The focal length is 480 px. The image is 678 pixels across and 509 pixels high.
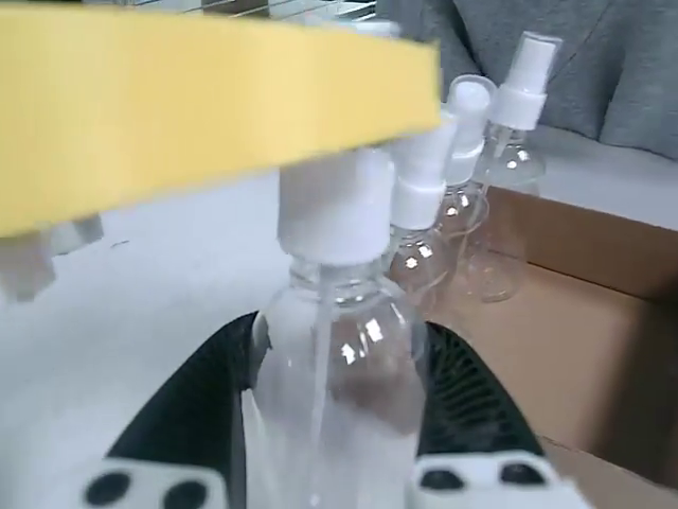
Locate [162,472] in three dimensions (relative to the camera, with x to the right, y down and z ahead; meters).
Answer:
(-0.029, 0.034, 0.075)

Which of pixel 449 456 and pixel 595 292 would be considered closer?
pixel 449 456

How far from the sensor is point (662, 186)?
37.9 cm

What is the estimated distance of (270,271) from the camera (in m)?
0.332

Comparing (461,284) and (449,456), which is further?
(461,284)

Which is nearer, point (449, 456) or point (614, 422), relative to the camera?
point (449, 456)

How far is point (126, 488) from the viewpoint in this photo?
0.071 metres

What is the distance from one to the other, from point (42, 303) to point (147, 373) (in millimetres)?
104

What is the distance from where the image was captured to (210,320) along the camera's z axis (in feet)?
0.989

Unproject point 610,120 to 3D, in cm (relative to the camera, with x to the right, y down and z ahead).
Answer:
(22.8, -11.6, 41.6)

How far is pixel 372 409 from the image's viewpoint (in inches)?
4.50

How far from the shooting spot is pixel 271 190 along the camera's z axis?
408mm

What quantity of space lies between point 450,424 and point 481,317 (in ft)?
0.711

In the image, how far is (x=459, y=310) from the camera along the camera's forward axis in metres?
0.304

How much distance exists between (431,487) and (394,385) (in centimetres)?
3.9

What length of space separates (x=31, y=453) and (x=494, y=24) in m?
0.435

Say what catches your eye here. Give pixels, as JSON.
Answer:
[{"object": "clear bottle", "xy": [319, 445]}]

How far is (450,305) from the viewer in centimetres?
30.7
